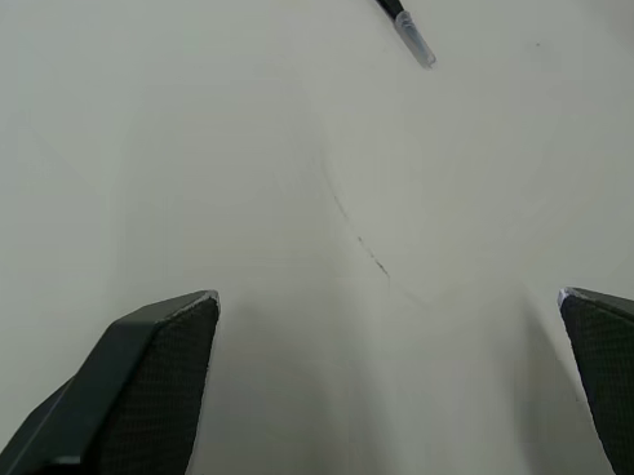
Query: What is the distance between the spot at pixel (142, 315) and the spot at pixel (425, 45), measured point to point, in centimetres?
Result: 12.3
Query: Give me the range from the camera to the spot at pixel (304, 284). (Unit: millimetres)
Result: 115
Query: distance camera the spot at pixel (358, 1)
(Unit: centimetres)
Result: 16.8
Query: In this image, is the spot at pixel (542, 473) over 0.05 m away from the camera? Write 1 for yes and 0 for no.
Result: 1
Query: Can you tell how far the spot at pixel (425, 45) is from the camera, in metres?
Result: 0.159
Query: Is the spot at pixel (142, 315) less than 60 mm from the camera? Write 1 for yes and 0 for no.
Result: 0
